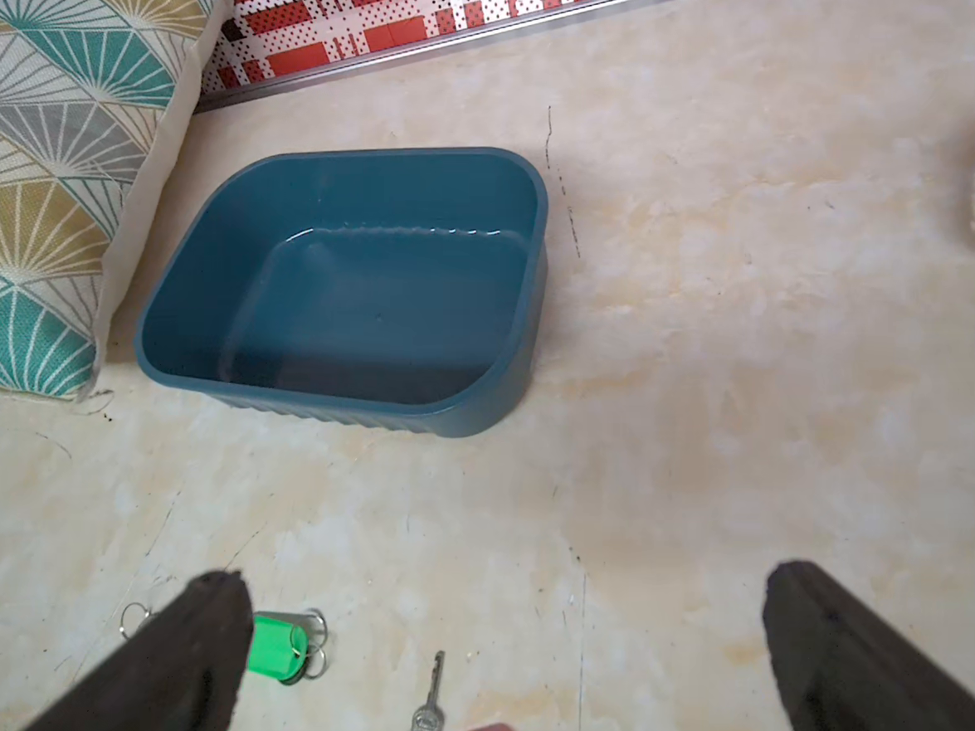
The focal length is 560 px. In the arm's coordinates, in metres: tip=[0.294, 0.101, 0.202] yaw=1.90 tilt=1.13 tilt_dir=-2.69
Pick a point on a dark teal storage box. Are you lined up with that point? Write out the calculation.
Dark teal storage box: at (353, 412)
Where the gripper would land if lowered vertically: (612, 696)
Gap right in the picture ≈ -0.107 m
Gap up in the picture ≈ 0.104 m
Picture right, in the arm's axes = (cos(yaw), sin(yaw)) = (cos(1.90), sin(1.90)) = (-0.323, 0.946)
Picture up, in the arm's axes = (-sin(yaw), cos(yaw)) = (-0.946, -0.323)
Move = gap right · picture right + gap up · picture up = -0.107 · (-0.323, 0.946) + 0.104 · (-0.946, -0.323) = (-0.064, -0.135) m
Target = tip + move = (0.294, 0.101) + (-0.064, -0.135) = (0.230, -0.034) m
Length of the move = √((-0.064)² + (-0.135)²) = 0.149 m
Lined up (within 0.02 m)? 0.149 ≥ 0.02, so no
